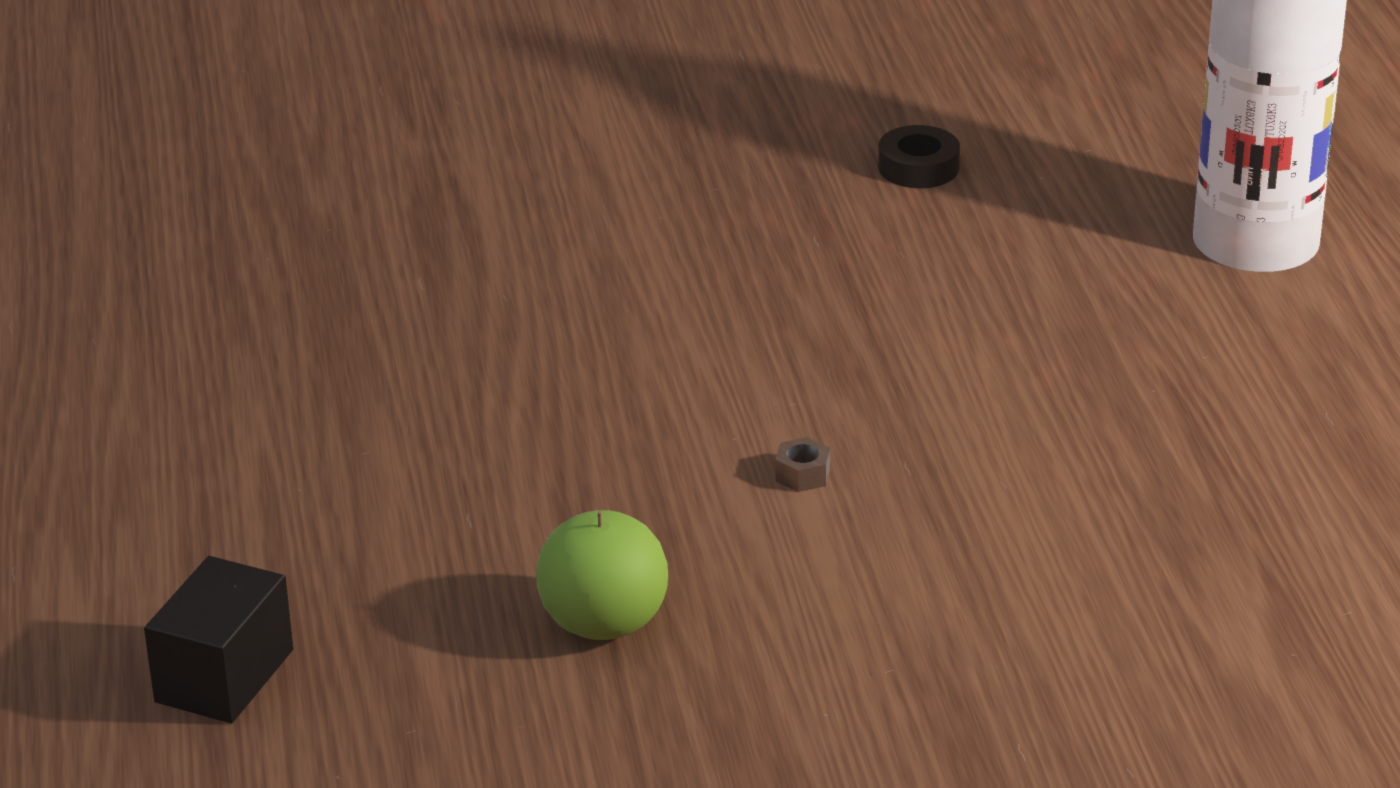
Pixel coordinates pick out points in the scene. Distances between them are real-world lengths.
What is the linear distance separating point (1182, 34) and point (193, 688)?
104.8 cm

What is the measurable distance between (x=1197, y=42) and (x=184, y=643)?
104.6 centimetres

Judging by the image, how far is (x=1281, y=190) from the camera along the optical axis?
220.5cm

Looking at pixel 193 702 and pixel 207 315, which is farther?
pixel 207 315

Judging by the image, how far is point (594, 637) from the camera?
1.896 metres

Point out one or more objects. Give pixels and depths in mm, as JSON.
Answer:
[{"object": "nut", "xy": [802, 464], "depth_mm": 2032}]

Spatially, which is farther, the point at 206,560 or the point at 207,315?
the point at 207,315

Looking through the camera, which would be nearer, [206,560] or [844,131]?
[206,560]

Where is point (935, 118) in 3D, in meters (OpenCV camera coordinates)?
(0.176, -0.206, 2.425)

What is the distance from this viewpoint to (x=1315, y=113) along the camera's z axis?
2.180 meters

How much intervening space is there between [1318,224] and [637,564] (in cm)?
63.0

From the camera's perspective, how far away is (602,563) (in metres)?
1.873

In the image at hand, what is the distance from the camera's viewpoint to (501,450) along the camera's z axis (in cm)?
207.8

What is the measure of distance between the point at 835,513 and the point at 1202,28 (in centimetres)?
70.3

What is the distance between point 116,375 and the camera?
2.155 metres

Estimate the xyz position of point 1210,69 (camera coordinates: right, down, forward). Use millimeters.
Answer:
(345, -219, 2194)

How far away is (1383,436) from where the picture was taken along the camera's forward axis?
2077mm

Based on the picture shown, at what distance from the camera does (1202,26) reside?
2.539 metres
